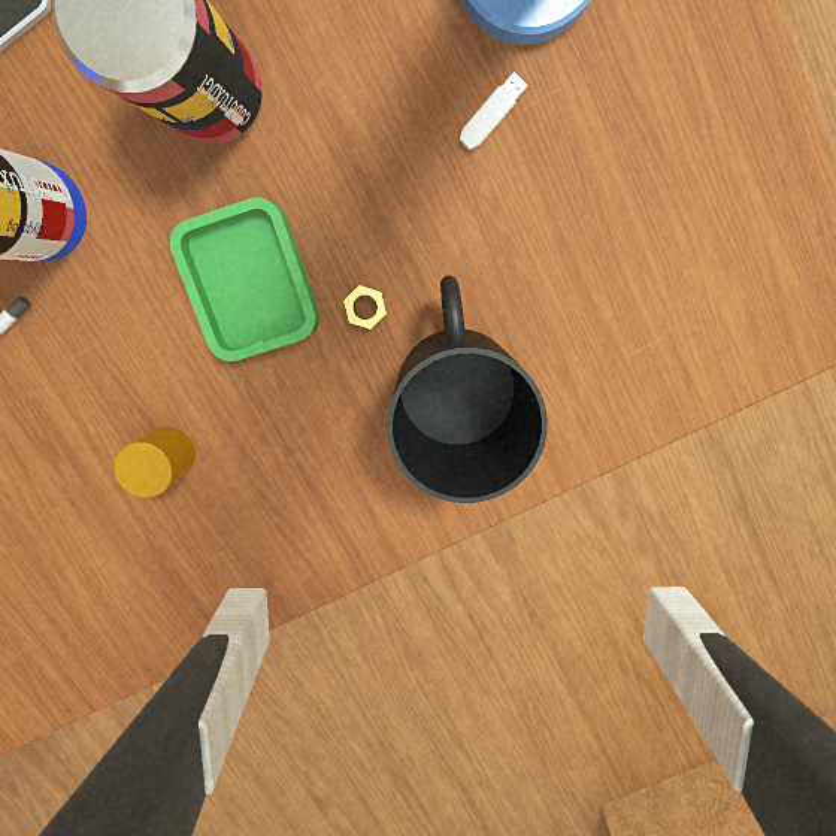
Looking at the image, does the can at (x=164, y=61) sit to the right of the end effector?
no

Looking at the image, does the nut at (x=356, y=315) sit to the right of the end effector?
no

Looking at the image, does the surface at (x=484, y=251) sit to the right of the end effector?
yes

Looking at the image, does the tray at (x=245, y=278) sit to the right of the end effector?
no

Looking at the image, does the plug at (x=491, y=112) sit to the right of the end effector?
yes

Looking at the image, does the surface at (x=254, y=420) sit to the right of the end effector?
no

